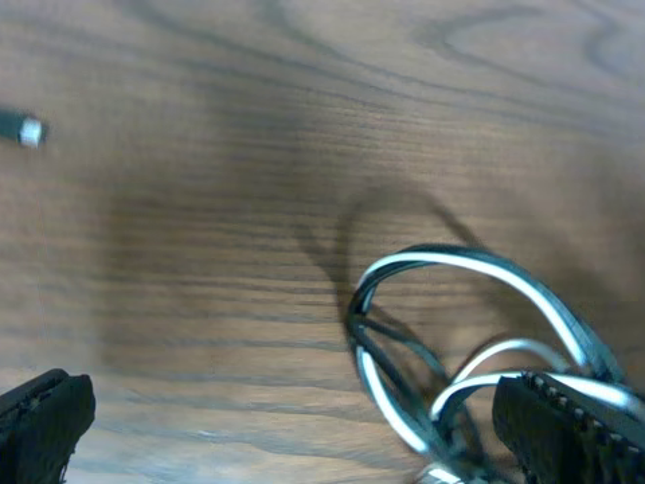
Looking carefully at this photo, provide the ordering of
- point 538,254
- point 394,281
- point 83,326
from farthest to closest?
1. point 538,254
2. point 394,281
3. point 83,326

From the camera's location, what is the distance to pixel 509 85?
0.290m

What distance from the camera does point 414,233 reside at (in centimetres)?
24.1

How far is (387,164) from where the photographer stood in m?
0.244

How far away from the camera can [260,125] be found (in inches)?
8.79

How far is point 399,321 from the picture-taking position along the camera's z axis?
226 mm

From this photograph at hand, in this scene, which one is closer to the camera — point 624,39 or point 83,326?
point 83,326

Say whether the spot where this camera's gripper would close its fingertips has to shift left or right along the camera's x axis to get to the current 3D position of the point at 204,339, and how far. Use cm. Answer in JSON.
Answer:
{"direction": "left", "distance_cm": 4.6}

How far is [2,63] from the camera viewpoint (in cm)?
18.7

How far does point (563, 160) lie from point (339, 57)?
0.531ft

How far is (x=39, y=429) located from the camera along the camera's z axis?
0.078m

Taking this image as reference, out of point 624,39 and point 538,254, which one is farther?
point 624,39

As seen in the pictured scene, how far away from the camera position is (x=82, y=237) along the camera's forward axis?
183mm

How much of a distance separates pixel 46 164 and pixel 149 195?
0.046 metres

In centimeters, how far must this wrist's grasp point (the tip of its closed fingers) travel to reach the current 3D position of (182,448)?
11.2

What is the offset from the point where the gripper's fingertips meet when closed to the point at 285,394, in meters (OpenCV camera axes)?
(-0.011, 0.036, 0.104)

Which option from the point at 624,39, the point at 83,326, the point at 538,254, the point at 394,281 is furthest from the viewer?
the point at 624,39

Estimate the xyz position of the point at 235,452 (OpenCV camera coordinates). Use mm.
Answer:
(-38, 91, 186)

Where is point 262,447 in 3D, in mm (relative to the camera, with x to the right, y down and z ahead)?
(-26, 90, 190)

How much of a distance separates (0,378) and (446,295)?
0.684 feet

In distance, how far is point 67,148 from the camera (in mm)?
189

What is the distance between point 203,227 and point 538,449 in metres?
0.158

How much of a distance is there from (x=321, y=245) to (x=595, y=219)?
0.190 m

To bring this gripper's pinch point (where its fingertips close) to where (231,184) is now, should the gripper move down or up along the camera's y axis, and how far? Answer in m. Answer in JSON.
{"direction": "up", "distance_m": 0.062}

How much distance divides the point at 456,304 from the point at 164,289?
15.1 centimetres

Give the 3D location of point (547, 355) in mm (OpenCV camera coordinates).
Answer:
(127, 64, 253)

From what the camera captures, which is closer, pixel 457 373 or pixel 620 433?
pixel 620 433
